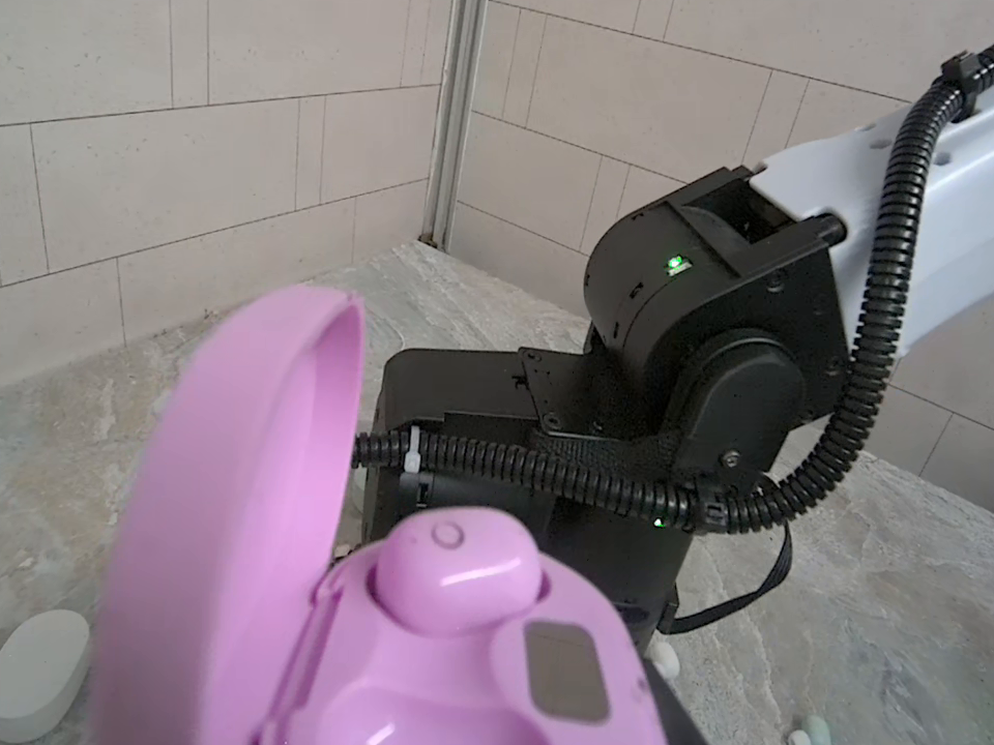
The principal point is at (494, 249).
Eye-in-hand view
- Report x, y, z in millimetres for the seated lilac earbud, relative to the camera, with axes x forward, y left, z up.
= (81, 1, -32)
